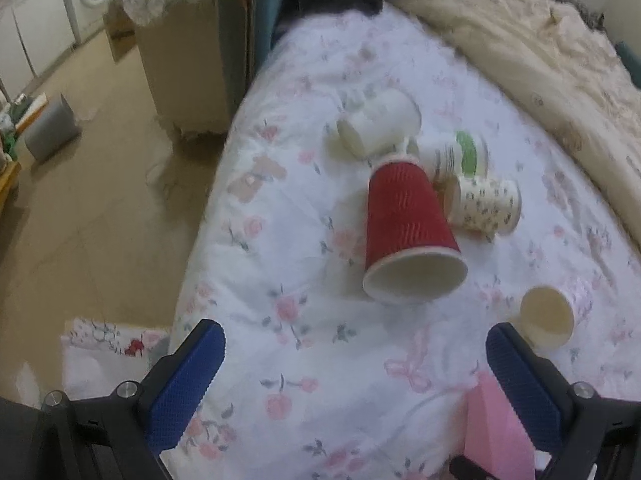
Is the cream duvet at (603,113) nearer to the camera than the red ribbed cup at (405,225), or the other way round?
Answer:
the red ribbed cup
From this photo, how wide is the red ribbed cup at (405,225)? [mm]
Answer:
~73 mm
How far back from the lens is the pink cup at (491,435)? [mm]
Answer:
~188 mm
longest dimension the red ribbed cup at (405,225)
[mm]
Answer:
~129 mm
